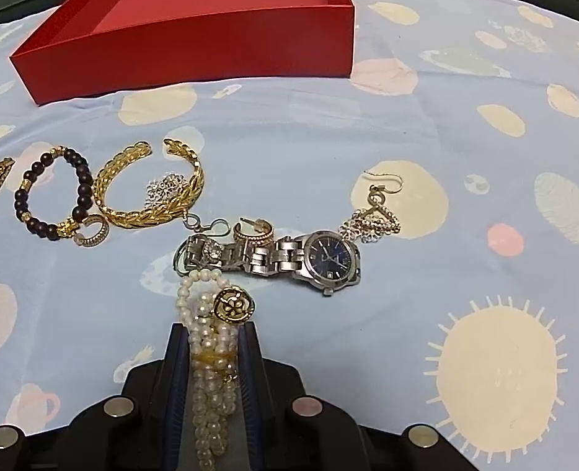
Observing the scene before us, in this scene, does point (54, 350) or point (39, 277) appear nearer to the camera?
point (54, 350)

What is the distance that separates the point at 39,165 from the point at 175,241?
117 millimetres

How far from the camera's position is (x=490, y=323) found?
140 mm

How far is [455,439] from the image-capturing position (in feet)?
0.38

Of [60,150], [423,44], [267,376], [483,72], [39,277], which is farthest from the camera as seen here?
[423,44]

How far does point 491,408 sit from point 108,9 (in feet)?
1.53

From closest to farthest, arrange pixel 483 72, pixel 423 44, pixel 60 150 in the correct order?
1. pixel 60 150
2. pixel 483 72
3. pixel 423 44

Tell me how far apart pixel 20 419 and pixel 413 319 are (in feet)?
0.54

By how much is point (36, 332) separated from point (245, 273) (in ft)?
0.33

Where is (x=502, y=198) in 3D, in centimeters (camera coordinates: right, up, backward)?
(11.1, 1.8, -17.5)

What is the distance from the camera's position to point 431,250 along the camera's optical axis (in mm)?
160

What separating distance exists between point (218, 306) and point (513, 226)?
14.4cm

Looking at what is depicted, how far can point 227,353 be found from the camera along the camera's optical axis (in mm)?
122

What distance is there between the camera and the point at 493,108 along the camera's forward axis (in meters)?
0.21

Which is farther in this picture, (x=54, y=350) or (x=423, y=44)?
(x=423, y=44)

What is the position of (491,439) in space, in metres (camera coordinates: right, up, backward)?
(0.080, -0.074, -0.114)

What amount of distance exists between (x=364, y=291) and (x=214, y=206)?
0.08 metres

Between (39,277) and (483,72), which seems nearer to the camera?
(39,277)

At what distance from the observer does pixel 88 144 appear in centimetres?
20.7

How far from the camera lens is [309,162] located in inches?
7.50

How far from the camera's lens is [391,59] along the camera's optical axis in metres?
0.25

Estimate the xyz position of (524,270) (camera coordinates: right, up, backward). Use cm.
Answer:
(11.0, -1.5, -15.2)

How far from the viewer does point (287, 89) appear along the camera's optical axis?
0.23m
